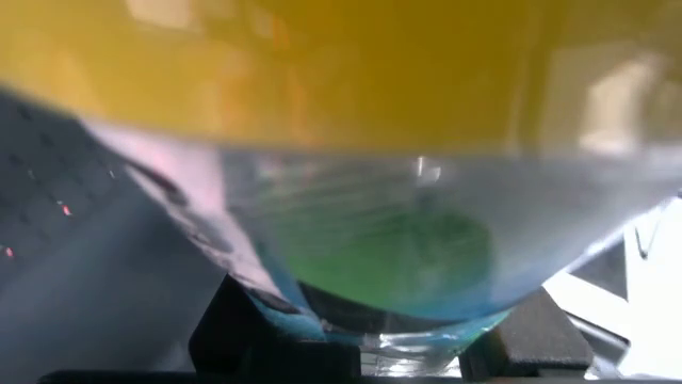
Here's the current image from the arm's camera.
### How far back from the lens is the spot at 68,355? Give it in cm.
About 24cm.

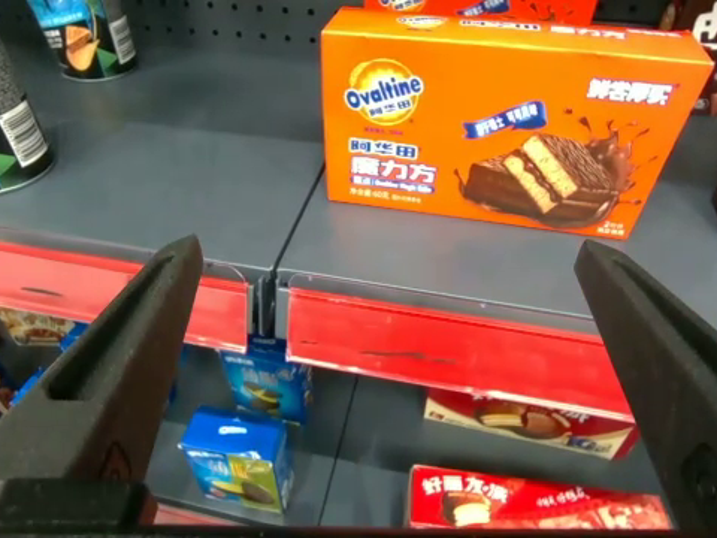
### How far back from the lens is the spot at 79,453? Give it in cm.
About 6cm.

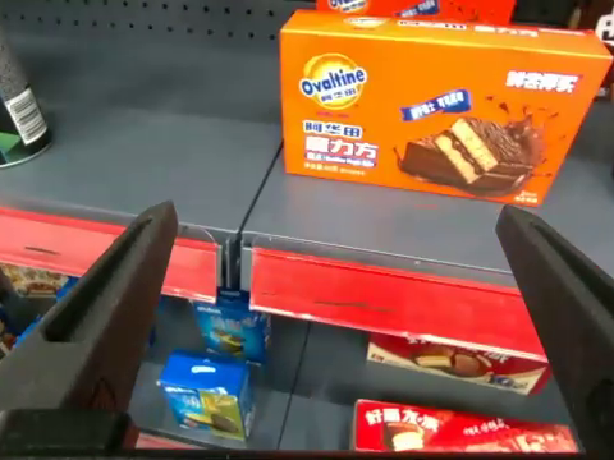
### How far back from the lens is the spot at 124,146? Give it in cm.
About 33cm.

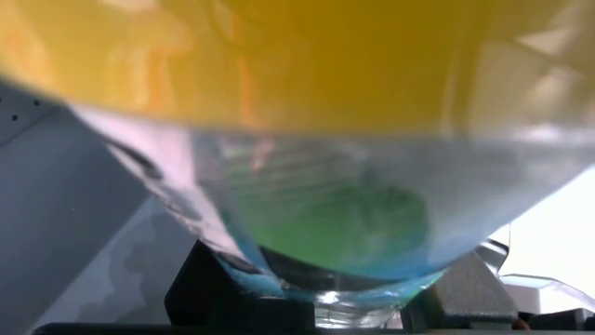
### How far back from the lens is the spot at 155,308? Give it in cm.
About 23cm.

